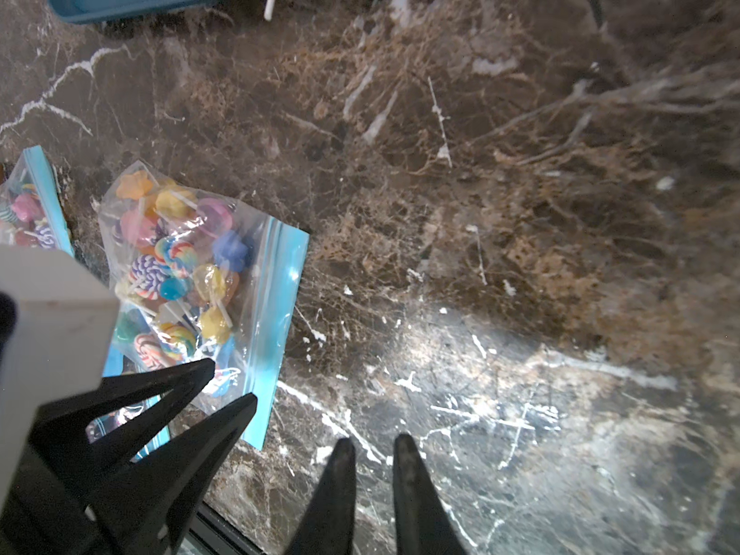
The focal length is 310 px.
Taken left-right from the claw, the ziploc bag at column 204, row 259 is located 0.107 meters left.
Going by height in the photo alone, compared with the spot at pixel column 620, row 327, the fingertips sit lower.
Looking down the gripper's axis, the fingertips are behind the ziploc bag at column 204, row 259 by 0.115 meters.
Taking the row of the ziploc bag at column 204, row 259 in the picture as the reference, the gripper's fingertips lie below it.
